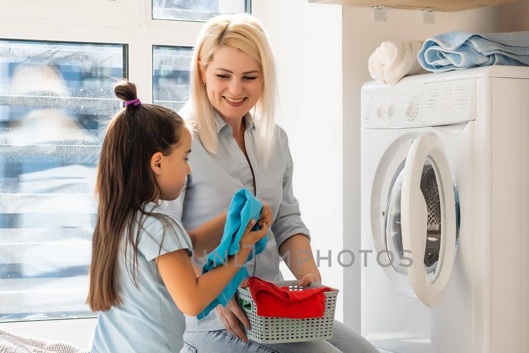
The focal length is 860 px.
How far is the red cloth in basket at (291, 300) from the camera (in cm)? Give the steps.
Edge pixels: (248, 279), (336, 291)
Real span ≈ 22.7 cm
Apparent span = √((336 - 248)² + (291 - 279)²) = 89 px
Distance = focal length × real span / apparent span = 860 × 22.7 / 89 = 219.3 cm
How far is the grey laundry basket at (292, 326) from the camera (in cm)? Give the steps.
Edge pixels: (237, 299), (338, 292)
Real span ≈ 26.9 cm
Apparent span = √((338 - 237)² + (299 - 292)²) = 101 px
Distance = focal length × real span / apparent span = 860 × 26.9 / 101 = 229.0 cm
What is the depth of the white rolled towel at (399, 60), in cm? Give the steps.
Edge pixels: (367, 69), (423, 69)
Real span ≈ 17.5 cm
Apparent span = 423 - 367 = 56 px
Distance = focal length × real span / apparent span = 860 × 17.5 / 56 = 268.8 cm
